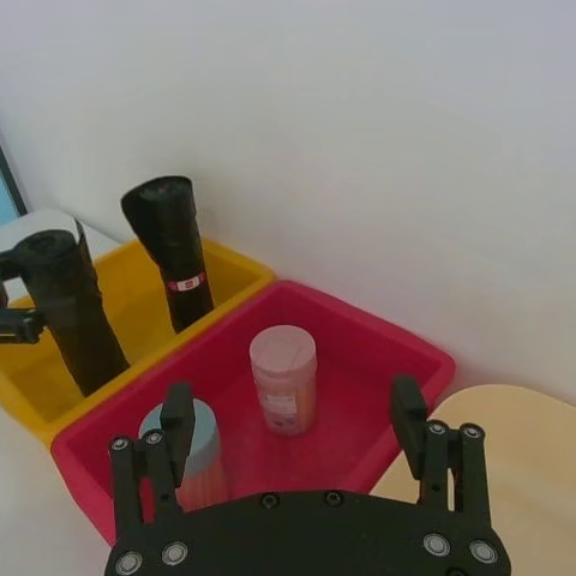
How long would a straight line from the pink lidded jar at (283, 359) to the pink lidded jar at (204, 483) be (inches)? 3.9 inches
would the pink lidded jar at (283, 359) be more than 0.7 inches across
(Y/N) Y
